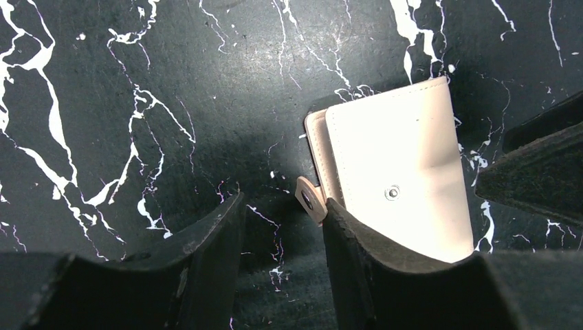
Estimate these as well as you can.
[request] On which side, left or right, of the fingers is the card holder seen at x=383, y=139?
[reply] Right.
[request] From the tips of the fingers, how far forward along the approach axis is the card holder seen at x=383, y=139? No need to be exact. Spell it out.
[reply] Twenty-eight millimetres.
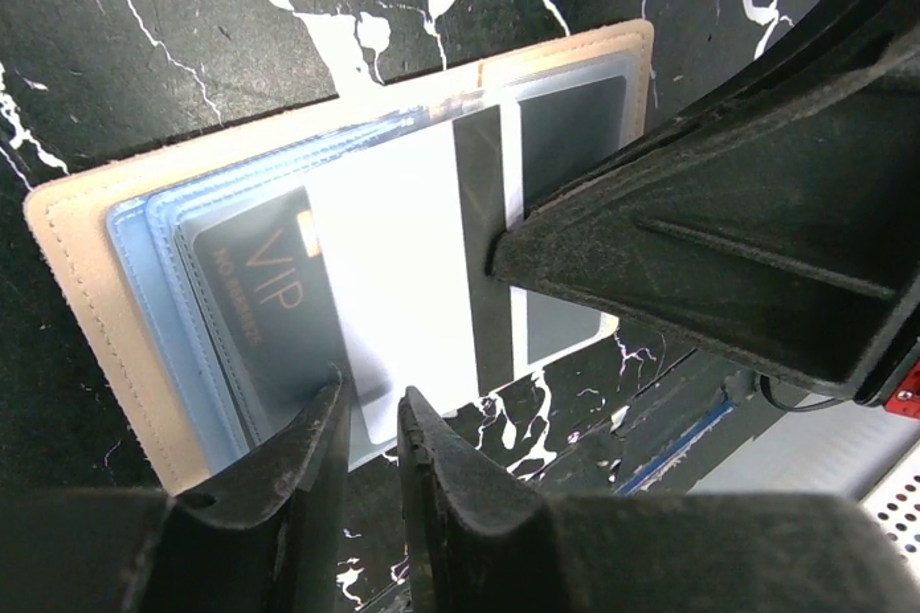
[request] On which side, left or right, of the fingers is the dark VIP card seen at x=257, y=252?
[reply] Left.
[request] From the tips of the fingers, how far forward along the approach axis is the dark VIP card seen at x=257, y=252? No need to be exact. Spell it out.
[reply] Eight millimetres.
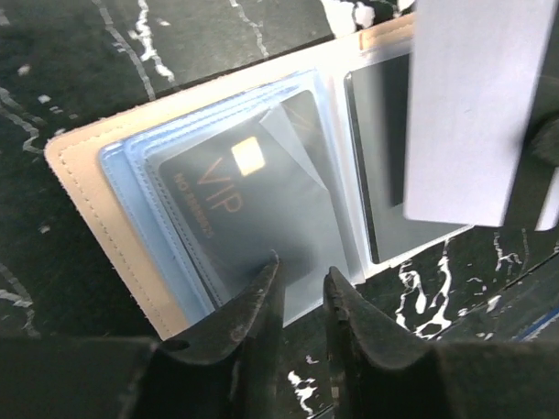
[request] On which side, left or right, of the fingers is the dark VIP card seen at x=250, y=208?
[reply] Left.
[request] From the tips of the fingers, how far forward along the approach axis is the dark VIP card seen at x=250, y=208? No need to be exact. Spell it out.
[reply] Eleven millimetres.
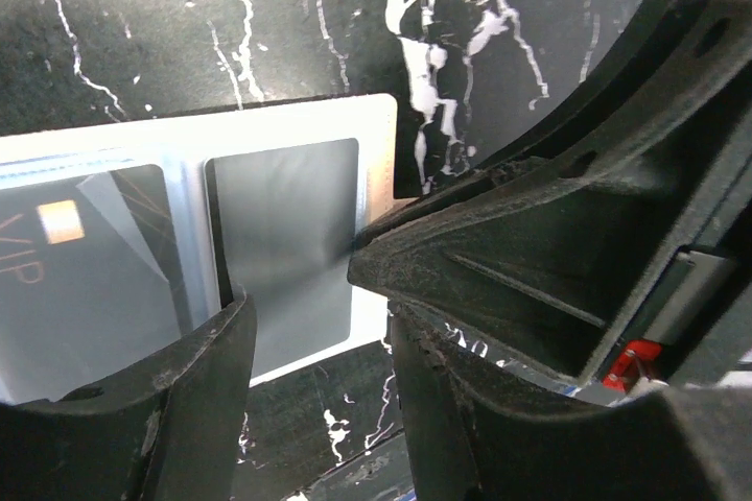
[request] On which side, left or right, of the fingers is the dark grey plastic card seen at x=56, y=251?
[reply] Left.
